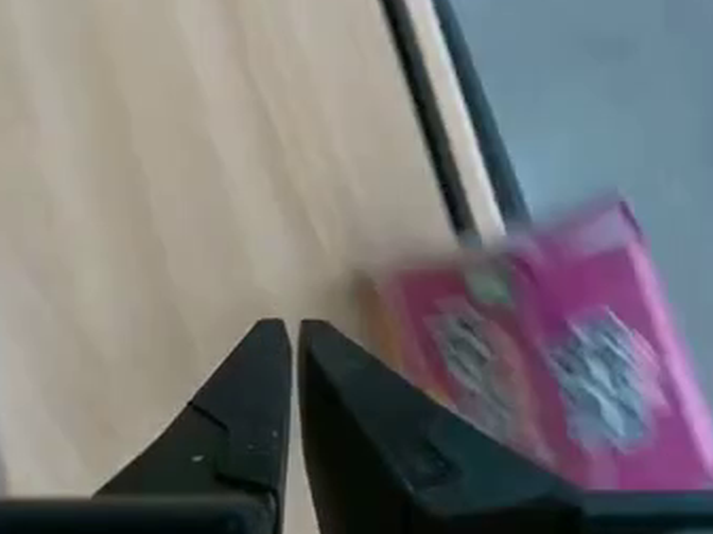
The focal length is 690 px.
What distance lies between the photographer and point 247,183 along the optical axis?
0.274 m

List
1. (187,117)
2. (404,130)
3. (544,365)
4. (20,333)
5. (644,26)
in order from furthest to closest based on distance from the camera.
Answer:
(644,26), (404,130), (187,117), (20,333), (544,365)

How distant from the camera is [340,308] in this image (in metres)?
0.281

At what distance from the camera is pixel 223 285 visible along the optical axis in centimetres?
26.8

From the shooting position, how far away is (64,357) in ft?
0.816

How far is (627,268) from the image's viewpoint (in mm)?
172

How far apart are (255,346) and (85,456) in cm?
18.9

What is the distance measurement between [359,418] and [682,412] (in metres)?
0.123

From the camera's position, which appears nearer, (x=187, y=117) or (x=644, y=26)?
(x=187, y=117)

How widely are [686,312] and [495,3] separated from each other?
2.179ft

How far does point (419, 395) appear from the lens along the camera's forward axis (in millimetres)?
80

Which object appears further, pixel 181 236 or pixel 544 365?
pixel 181 236

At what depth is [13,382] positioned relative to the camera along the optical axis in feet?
0.797

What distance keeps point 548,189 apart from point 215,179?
1.114 metres

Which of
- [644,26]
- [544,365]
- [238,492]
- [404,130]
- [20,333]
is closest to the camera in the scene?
[238,492]

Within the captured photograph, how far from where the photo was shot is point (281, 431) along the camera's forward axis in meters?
0.070

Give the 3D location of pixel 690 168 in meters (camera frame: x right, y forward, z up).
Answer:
(0.612, 1.397, 0.187)

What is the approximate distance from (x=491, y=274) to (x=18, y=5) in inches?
8.22

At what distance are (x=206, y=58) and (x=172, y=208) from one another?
2.51 inches

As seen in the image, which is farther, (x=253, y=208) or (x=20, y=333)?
(x=253, y=208)

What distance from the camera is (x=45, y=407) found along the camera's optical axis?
24.6 cm

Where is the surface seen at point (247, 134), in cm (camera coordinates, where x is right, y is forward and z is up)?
(-4.5, 27.5, 5.4)

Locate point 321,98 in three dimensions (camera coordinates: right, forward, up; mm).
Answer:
(-15, 285, 70)
